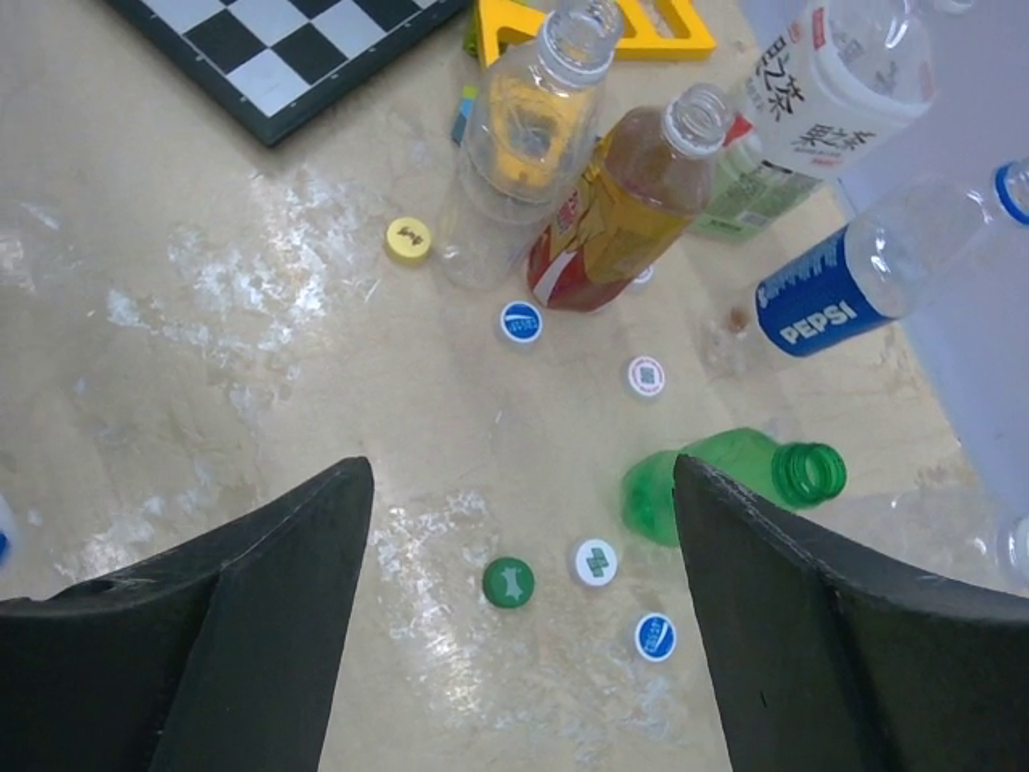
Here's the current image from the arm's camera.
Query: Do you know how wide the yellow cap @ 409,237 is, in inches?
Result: approx. 1.1 in
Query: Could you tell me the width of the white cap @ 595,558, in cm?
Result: approx. 2.9 cm
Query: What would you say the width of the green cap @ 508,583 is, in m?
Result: approx. 0.031 m
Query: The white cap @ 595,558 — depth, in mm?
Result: approx. 396 mm
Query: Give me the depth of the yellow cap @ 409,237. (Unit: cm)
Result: approx. 40.8 cm
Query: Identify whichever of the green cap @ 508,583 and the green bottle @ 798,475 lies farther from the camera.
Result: the green cap
